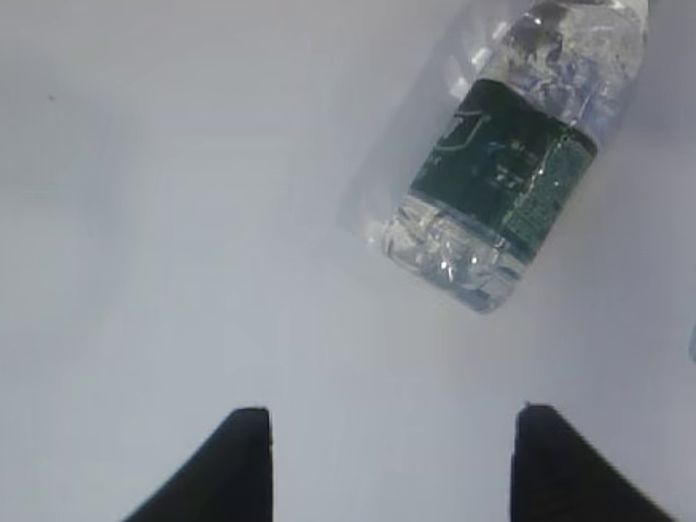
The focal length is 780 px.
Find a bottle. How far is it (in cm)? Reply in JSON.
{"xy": [489, 194], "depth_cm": 30.4}
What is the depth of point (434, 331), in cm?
36.2
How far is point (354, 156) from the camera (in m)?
0.36
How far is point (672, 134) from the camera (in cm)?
36.3
